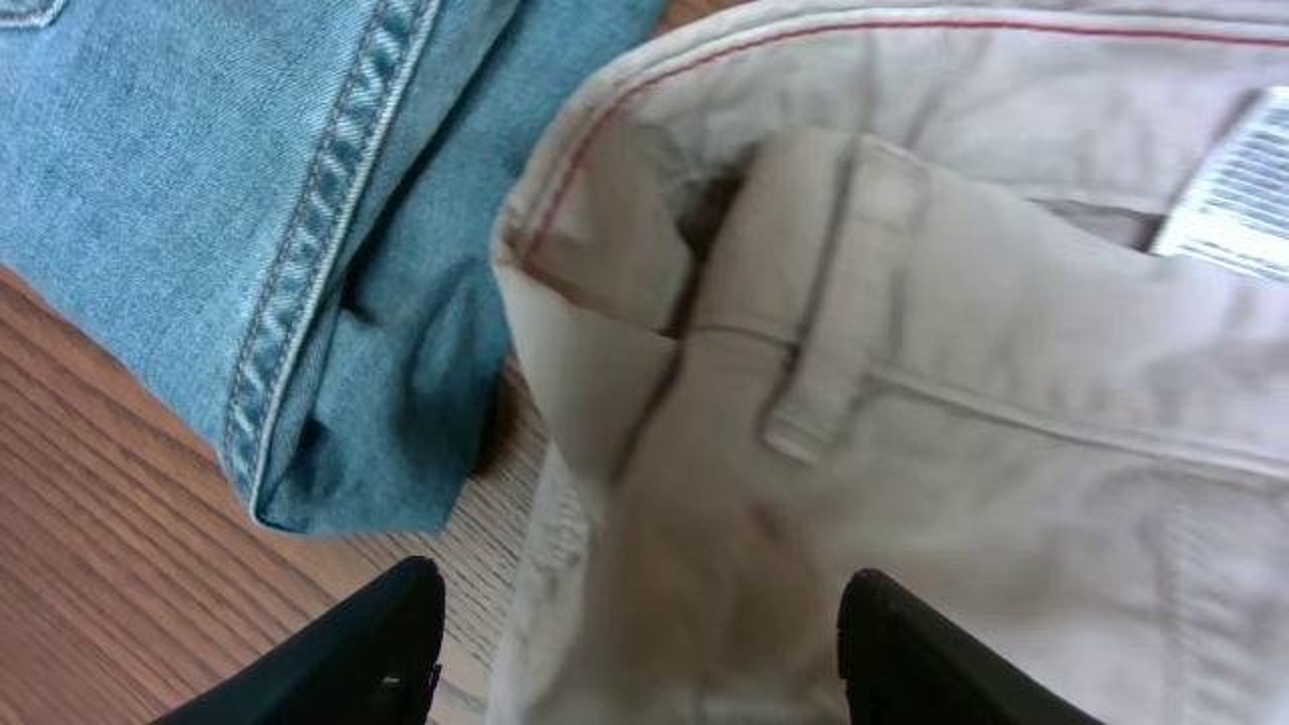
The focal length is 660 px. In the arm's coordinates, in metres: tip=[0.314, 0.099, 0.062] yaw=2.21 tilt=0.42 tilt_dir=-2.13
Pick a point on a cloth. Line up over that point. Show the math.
Cloth: at (266, 150)
Going straight down, the gripper lands at: (678, 502)
Gap right in the picture ≈ -0.082 m
Gap up in the picture ≈ 0.073 m
Picture right, in the arm's axes = (cos(yaw), sin(yaw)) = (cos(2.21), sin(2.21)) = (-0.597, 0.803)
Picture up, in the arm's axes = (-sin(yaw), cos(yaw)) = (-0.803, -0.597)
Move = gap right × picture right + gap up × picture up = -0.082 × (-0.597, 0.803) + 0.073 × (-0.803, -0.597) = (-0.010, -0.109) m
New position = tip + move = (0.314, 0.099) + (-0.010, -0.109) = (0.304, -0.010) m
Distance to move = √((-0.010)² + (-0.109)²) = 0.109 m
Already lined up (within 0.02 m)? 0.109 ≥ 0.02, so no
